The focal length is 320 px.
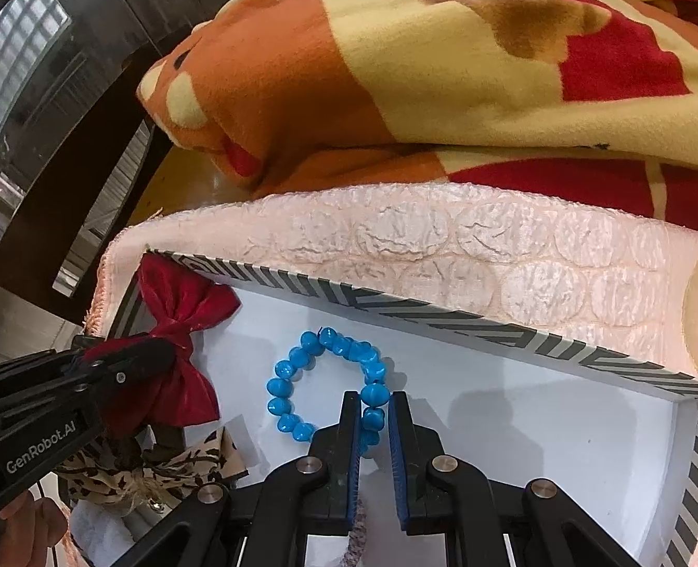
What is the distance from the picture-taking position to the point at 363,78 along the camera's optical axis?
0.369ft

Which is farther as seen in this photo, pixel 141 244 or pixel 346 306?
pixel 141 244

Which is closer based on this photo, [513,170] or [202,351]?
[513,170]

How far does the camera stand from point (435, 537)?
0.100 m

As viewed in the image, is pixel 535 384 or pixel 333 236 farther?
pixel 333 236

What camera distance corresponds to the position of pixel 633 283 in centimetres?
11.0

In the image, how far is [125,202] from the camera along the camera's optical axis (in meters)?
0.362

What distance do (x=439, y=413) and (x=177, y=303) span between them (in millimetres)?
151

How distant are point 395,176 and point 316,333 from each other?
8.8 centimetres

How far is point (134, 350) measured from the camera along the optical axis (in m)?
0.126

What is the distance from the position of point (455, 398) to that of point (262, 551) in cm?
10.4

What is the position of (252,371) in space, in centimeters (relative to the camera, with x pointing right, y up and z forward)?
(-5.0, -4.5, 15.6)

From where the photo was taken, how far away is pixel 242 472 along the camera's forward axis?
0.123m

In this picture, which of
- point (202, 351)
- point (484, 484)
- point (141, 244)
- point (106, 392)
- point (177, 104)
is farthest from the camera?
point (141, 244)

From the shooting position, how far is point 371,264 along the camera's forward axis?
0.152 m

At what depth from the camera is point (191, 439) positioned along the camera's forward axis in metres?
0.149

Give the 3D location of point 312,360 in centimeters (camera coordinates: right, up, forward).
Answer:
(-1.8, -3.7, 15.0)

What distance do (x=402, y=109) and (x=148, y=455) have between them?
215 millimetres

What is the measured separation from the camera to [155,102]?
0.147 metres

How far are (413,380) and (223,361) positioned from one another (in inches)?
4.05

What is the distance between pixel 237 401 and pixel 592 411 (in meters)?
0.173

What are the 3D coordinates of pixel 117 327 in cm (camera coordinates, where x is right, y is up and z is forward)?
(-14.6, -2.2, 16.2)

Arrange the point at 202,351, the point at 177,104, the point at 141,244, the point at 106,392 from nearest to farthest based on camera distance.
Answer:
the point at 106,392
the point at 177,104
the point at 202,351
the point at 141,244
